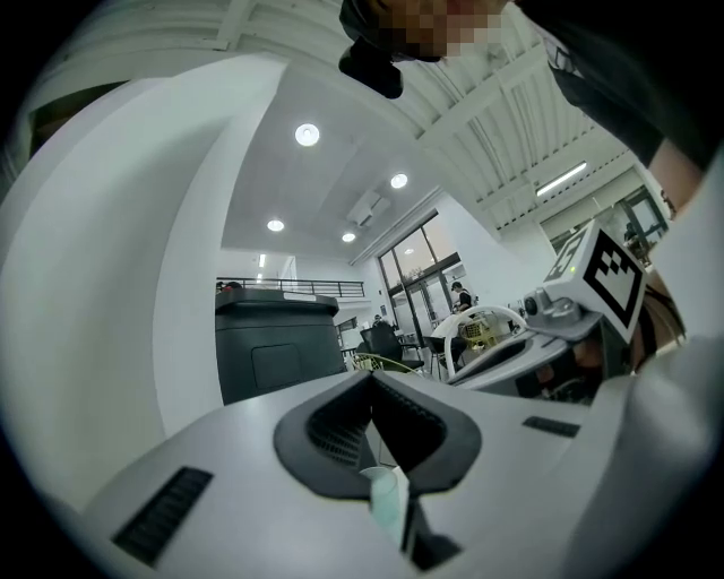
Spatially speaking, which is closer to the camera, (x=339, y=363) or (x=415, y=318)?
(x=339, y=363)

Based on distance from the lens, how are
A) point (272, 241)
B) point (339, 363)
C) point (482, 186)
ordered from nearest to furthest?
point (339, 363)
point (482, 186)
point (272, 241)

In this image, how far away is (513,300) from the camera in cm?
341.3

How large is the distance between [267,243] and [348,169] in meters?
3.83

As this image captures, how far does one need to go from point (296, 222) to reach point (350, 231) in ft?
6.39

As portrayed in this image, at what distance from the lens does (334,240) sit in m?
6.42

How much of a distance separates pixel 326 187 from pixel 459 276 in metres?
4.67

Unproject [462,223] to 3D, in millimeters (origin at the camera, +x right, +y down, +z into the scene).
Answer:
(2750, -1852, 4307)

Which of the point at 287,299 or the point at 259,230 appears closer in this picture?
the point at 287,299

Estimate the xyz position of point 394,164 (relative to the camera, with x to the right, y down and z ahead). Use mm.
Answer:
(778, -3320, 3955)

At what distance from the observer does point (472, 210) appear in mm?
2497

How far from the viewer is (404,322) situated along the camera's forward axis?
20.725 feet

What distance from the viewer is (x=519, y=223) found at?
10.671ft

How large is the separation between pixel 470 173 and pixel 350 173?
3.14 m

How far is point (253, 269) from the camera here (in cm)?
542.3

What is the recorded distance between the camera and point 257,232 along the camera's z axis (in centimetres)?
493.0

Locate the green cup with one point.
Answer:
[389, 504]

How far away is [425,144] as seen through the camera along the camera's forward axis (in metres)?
1.42
